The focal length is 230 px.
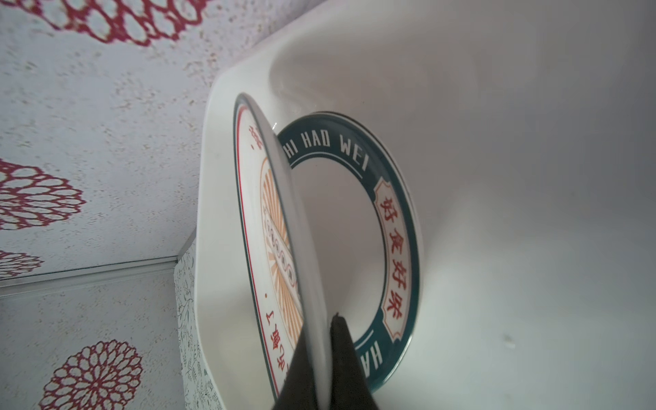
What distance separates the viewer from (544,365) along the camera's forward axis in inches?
3.84

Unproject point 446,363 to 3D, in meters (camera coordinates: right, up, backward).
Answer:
(0.067, -0.083, -0.126)

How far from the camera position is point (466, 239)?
0.118m

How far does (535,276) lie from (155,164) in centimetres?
42.5

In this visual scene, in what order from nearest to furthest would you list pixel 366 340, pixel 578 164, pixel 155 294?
pixel 578 164 → pixel 366 340 → pixel 155 294

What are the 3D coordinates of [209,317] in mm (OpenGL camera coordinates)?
(-120, -112, -238)

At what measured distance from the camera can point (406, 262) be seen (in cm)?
11.6

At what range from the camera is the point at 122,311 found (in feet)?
2.044

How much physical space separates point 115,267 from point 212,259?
611 mm

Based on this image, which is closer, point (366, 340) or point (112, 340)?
point (366, 340)

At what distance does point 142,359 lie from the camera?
61.2 centimetres

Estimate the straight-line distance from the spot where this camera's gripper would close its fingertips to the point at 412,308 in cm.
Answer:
4.6

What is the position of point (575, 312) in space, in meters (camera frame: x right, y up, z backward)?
(0.100, -0.041, -0.091)

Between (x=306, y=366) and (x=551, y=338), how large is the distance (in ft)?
0.343

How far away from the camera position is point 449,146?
0.406ft

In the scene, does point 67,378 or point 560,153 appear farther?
point 67,378

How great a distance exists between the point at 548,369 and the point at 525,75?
4.57 inches

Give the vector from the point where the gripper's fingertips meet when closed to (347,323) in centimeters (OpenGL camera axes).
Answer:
(1.4, -2.5, -5.6)

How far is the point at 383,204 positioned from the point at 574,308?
0.280 feet

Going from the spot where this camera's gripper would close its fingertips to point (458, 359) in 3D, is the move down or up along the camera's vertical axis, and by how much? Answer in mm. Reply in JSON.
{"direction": "down", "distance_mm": 28}

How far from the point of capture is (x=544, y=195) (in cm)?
9.7

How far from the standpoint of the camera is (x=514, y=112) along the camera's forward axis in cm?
10.3

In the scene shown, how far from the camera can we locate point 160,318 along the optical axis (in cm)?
66.5

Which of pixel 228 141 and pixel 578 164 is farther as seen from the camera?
pixel 228 141

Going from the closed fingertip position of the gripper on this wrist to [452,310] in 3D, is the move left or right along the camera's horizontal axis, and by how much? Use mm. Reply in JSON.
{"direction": "right", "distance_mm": 68}

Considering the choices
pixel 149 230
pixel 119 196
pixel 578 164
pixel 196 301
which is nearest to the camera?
pixel 578 164
